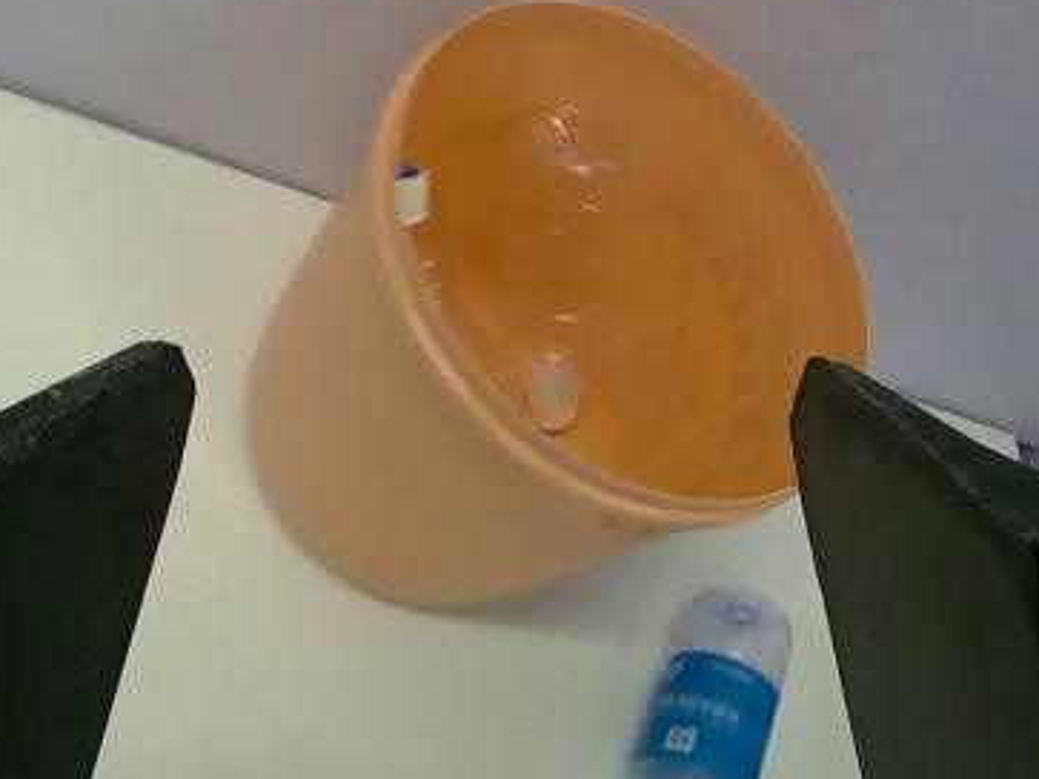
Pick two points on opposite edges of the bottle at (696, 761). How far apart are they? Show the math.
Actual span ≈ 6.3 cm
Edges: (636, 746), (756, 777)
Apparent span = √((756 − 636)² + (777 − 746)²) = 124 px
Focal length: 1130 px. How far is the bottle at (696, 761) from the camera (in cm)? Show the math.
Depth = focal length × actual span ÷ apparent span = 1130 × 6.3 ÷ 124 = 57.4 cm
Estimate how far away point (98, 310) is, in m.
0.58
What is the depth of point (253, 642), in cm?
54.6
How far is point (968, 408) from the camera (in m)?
0.87
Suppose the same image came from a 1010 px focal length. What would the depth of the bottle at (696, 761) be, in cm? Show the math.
Depth = focal length × actual span ÷ apparent span = 1010 × 6.3 ÷ 124 = 51.3 cm
